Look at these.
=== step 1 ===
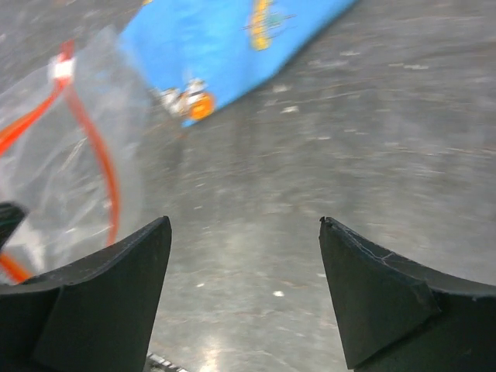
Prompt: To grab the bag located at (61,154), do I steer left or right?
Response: left

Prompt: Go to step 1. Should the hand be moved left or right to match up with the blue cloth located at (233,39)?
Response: left

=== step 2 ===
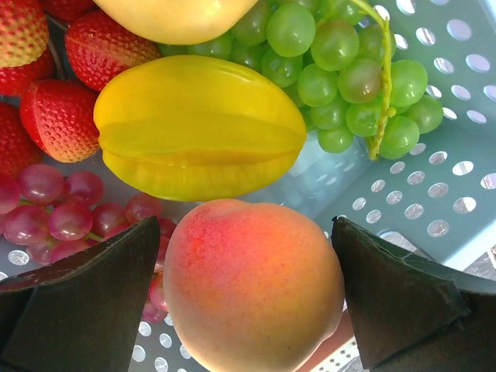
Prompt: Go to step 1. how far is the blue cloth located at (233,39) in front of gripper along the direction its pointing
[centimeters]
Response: approximately 24.1 cm

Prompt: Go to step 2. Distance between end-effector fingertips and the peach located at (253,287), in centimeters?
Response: approximately 5.8 cm

